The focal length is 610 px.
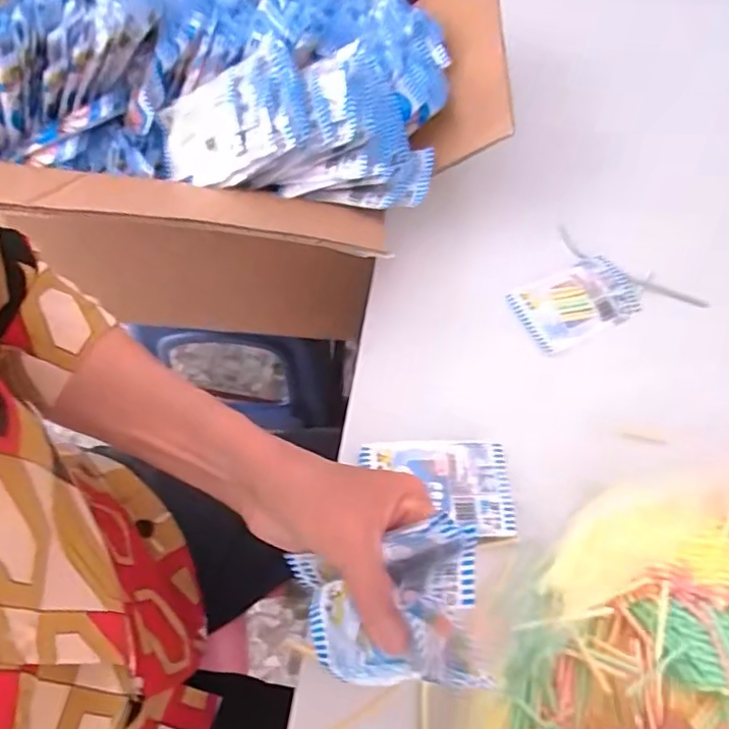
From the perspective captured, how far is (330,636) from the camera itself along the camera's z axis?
0.992 ft

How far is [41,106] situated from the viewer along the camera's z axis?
1.923 ft

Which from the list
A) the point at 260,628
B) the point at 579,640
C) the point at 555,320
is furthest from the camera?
the point at 260,628

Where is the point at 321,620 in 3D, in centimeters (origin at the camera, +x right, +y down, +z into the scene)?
(-2.2, 12.9, 30.7)

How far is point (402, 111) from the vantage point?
0.524m

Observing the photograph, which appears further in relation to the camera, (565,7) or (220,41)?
(565,7)

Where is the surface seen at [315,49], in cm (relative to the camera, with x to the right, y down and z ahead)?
(-4.3, -27.7, 53.6)

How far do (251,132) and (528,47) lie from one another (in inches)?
33.49

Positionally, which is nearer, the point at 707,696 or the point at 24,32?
the point at 707,696

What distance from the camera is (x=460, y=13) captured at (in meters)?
0.600

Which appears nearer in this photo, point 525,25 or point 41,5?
point 41,5

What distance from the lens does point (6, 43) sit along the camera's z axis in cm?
53.2

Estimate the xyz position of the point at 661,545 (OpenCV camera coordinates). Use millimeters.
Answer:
(196, 120, 403)

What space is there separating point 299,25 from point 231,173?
0.143 meters

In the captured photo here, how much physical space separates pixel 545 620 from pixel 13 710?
11.48 inches

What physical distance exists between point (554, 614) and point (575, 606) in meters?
0.014

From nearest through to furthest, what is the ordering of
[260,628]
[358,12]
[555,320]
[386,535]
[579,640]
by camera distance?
[386,535], [579,640], [555,320], [358,12], [260,628]

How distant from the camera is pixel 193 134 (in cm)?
52.3

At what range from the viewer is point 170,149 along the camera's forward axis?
21.53 inches

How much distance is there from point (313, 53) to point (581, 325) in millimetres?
336

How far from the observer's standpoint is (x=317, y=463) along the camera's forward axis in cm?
33.0

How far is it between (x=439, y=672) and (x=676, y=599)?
8.00 inches

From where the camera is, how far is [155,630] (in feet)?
1.415
